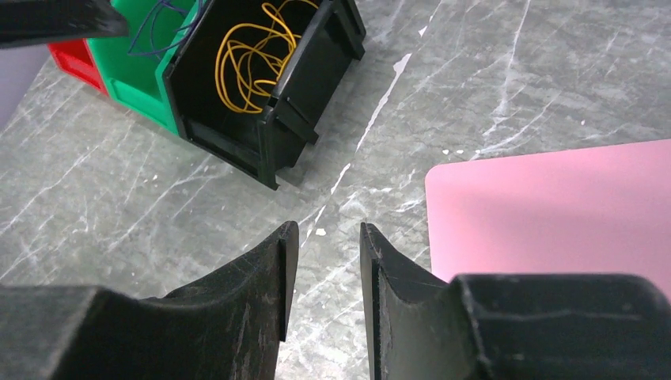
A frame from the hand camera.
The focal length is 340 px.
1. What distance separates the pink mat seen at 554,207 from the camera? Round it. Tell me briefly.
24 centimeters from the camera.
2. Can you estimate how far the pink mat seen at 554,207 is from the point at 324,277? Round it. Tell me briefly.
Straight line: 18 centimeters.
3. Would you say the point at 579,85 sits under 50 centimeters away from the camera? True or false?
true
